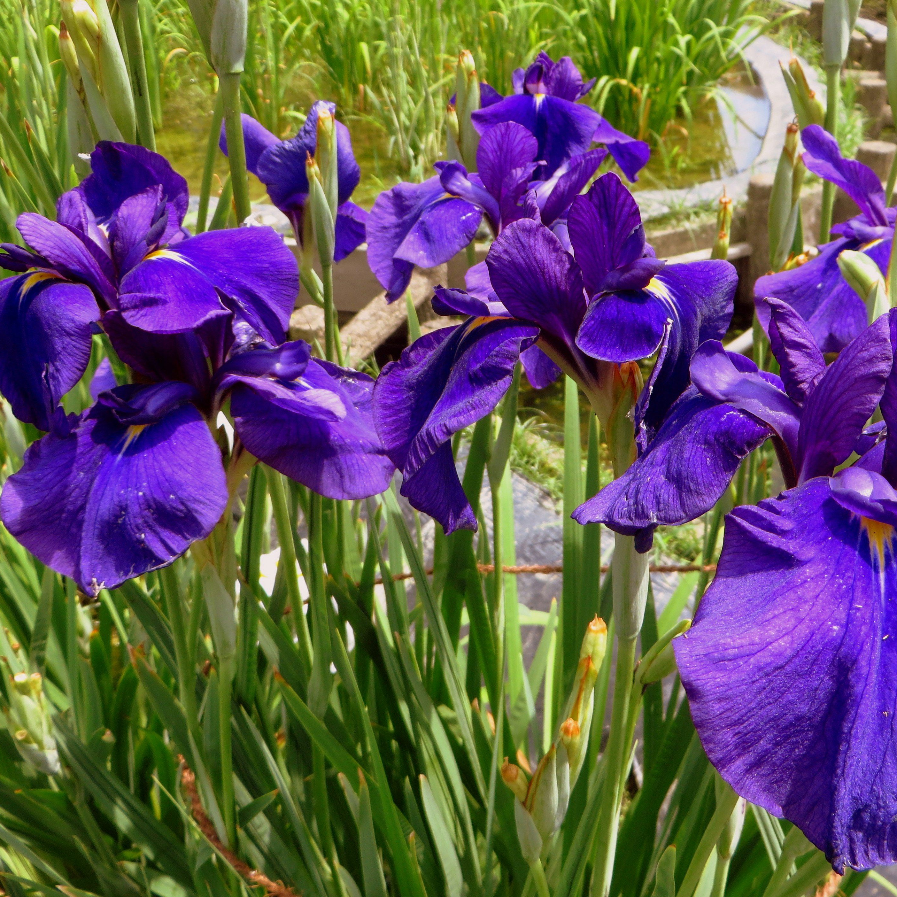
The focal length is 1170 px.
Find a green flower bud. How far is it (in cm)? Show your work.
Position in the image: (467, 106)
Edges: (465, 50), (469, 170)
Size in the image = √((469 - 465)² + (170 - 50)²) = 120 px
Physical size ≈ 6.0 cm
Depth = focal length · physical size / size in the image = 1170 · 6.0 / 120 = 58.5 cm
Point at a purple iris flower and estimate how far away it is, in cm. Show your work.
Position in the image: (855, 589)
Edges: (792, 309), (865, 869)
Size in the image = √((865 - 792)² + (869 - 309)²) = 565 px
Physical size ≈ 17.2 cm
Depth = focal length · physical size / size in the image = 1170 · 17.2 / 565 = 35.6 cm
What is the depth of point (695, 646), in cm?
35.0
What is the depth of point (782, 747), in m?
0.341
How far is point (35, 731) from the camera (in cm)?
51.6
